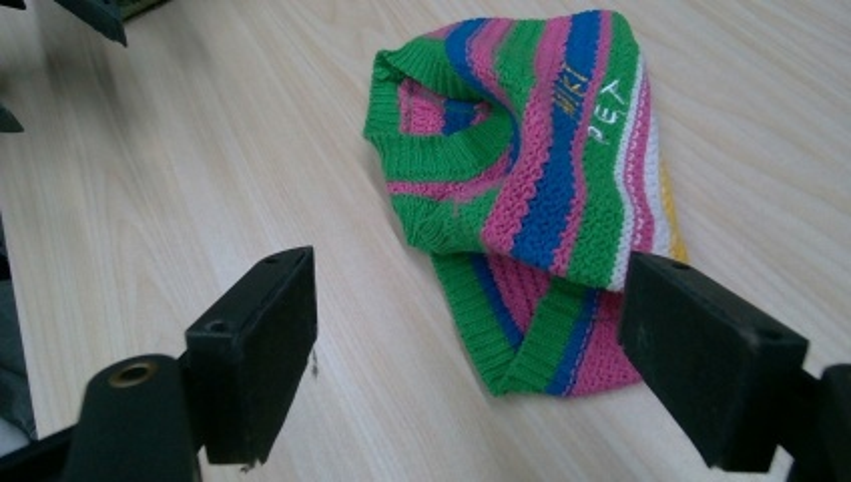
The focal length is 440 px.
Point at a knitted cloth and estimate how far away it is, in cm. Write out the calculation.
Position in the image: (526, 75)
Opposite edges: (405, 233), (664, 177)
Span in the image = √((664 - 405)² + (233 - 177)²) = 265 px
Physical span ≈ 11.0 cm
Distance from the camera = focal length · physical span / span in the image = 440 · 11.0 / 265 = 18.3 cm
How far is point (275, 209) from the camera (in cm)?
23.5
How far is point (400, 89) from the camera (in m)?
0.24
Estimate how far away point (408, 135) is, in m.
0.20
